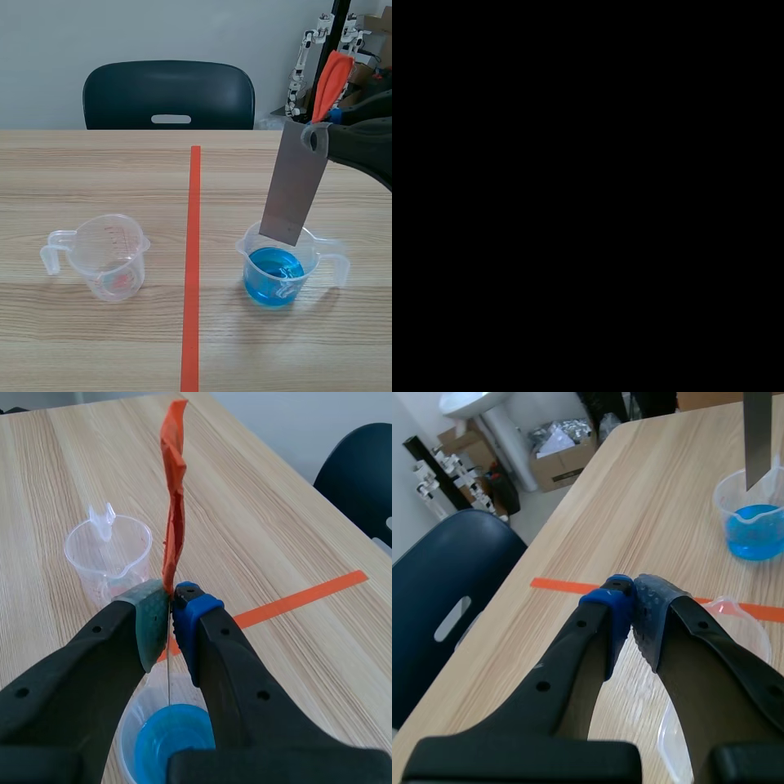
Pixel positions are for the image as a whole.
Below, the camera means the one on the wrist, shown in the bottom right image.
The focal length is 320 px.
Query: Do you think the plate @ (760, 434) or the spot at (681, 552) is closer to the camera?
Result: The plate @ (760, 434).
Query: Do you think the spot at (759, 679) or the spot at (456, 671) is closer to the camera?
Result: The spot at (759, 679).
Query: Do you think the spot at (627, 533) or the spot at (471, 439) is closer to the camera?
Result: The spot at (627, 533).
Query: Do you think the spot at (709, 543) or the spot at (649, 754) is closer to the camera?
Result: The spot at (649, 754).
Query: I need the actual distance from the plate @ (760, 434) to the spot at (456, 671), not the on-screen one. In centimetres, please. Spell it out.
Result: Forty-eight centimetres.
